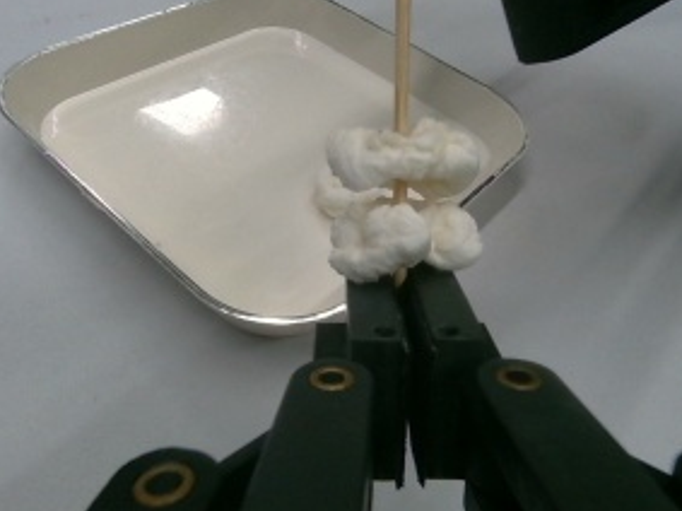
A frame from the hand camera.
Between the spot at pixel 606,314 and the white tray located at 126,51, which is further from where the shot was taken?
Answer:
the white tray located at 126,51
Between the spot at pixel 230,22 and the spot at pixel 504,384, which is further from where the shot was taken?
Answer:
the spot at pixel 230,22
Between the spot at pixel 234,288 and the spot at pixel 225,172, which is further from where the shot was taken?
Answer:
the spot at pixel 225,172
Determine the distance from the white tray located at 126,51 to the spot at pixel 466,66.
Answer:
approximately 16.0 cm
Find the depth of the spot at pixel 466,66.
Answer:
approximately 26.6 cm
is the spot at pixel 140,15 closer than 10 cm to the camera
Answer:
no
